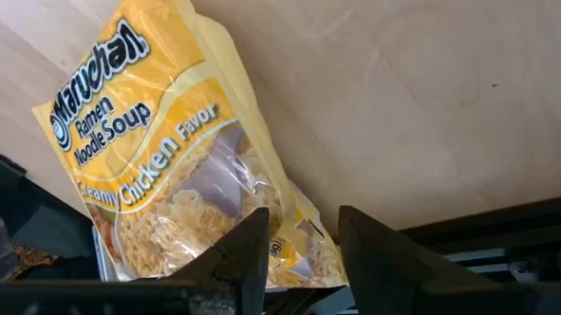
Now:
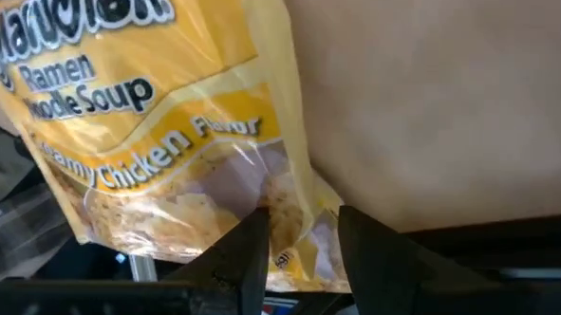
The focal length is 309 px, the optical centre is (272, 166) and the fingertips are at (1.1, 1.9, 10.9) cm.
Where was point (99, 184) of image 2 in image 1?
[122, 205]
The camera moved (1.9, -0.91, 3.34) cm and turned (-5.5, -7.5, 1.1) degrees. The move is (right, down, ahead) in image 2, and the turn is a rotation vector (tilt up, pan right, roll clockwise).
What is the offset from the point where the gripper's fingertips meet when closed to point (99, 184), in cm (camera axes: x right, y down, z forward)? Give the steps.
In image 1: (122, 205)
Lens distortion: small
With the camera's turn undone = (122, 205) rotated by (5.5, 7.5, -1.1) degrees = (171, 176)
Parallax in x = 171 - 99 = 72 px
Pixels from centre = 171 - 272 = -101 px
Depth = (focal length × move right - pixels from centre × move ahead) / parallax = (309 × 1.9 - (-101) × 3.34) / 72 = (587.1 - (-337.34)) / 72 = 924.44 / 72 = 12.8 cm
Right of the camera = (x - centre x) × depth / focal length = (99 - 272) × 12.8 / 309 = -7.2 cm
Down from the camera = (y - centre y) × depth / focal length = (184 - 166) × 12.8 / 309 = 0.7 cm
From the fingertips = (right, down, depth) - fingertips = (-7.2, 0.7, 12.8) - (1.1, 1.9, 10.9) = (-8.3, -1.2, 1.9) cm
Between the fingers? no
